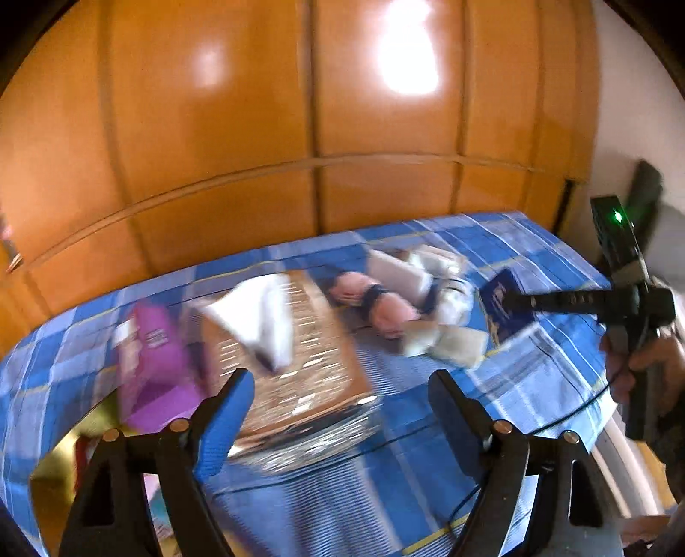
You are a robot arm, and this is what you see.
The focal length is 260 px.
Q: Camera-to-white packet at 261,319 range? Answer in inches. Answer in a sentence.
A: From the look of it, the white packet at 261,319 is 8.1 inches from the camera.
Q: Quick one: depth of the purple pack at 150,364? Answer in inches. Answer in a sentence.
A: The purple pack at 150,364 sits 5.6 inches from the camera.
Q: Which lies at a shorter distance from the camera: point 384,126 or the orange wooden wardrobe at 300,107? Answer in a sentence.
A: Point 384,126 and the orange wooden wardrobe at 300,107 differ in depth, and the closer of them is the orange wooden wardrobe at 300,107.
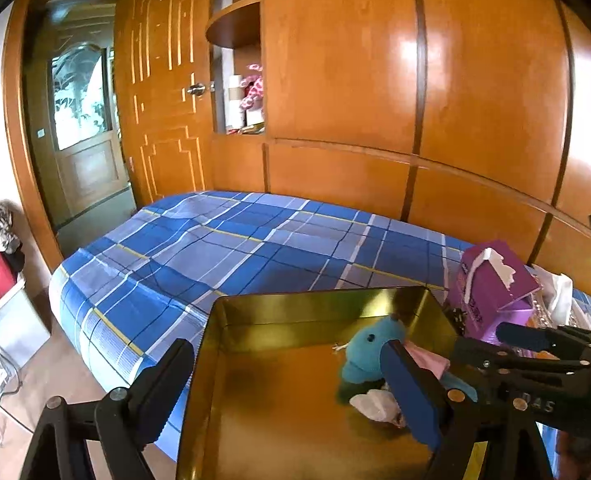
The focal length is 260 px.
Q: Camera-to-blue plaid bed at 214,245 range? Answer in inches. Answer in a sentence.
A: From the look of it, the blue plaid bed at 214,245 is 19.6 inches from the camera.
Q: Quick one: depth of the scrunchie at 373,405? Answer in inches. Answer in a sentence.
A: The scrunchie at 373,405 sits 7.4 inches from the camera.
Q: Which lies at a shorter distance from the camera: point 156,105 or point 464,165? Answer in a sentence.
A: Point 156,105 and point 464,165 differ in depth, and the closer of them is point 464,165.
